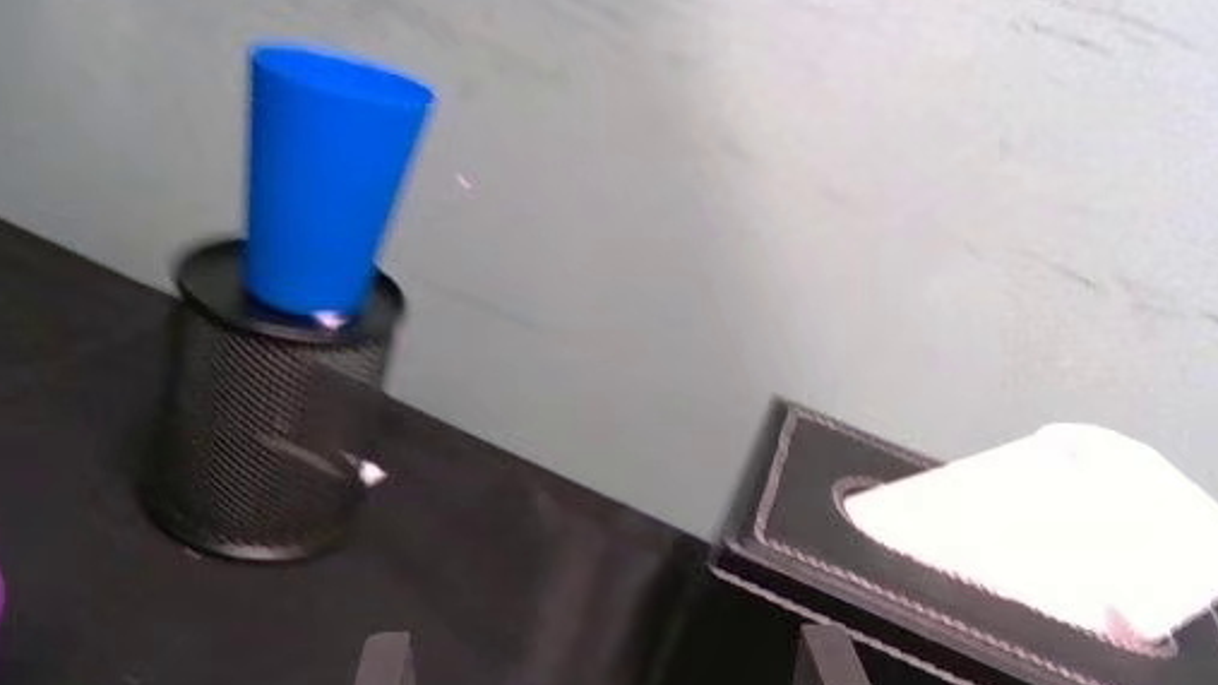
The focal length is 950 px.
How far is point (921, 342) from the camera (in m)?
0.641
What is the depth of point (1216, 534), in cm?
28.7
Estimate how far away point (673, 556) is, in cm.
43.0
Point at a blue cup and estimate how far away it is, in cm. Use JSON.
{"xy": [337, 118], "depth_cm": 29.5}
